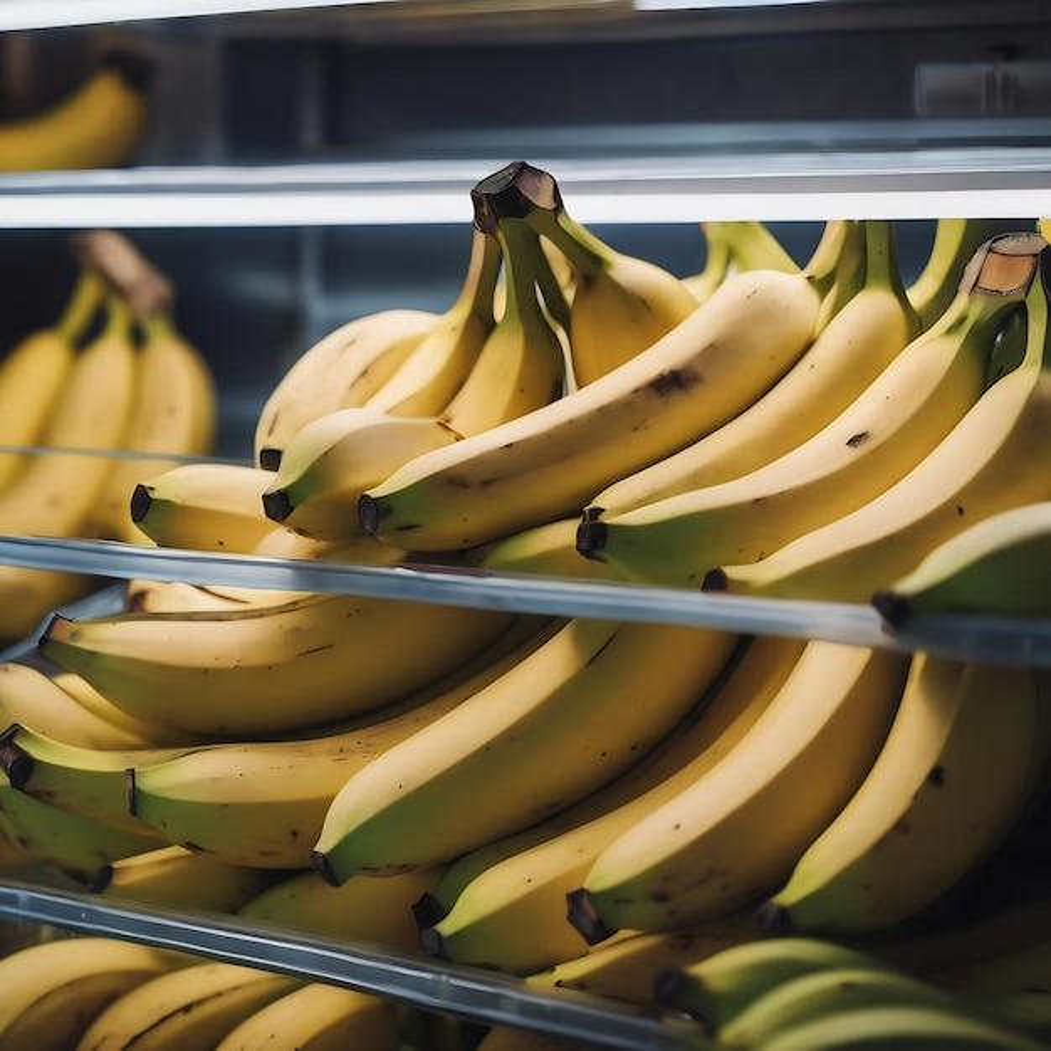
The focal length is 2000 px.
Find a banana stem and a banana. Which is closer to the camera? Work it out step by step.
Banana stem: at (81, 304), depth ~ 92.0 cm
Banana: at (601, 410), depth ~ 60.9 cm
Comparison: 60.9 < 92.0
Closer: banana
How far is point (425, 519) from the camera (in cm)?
60.1
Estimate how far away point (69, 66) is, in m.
0.852
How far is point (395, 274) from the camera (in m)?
0.854
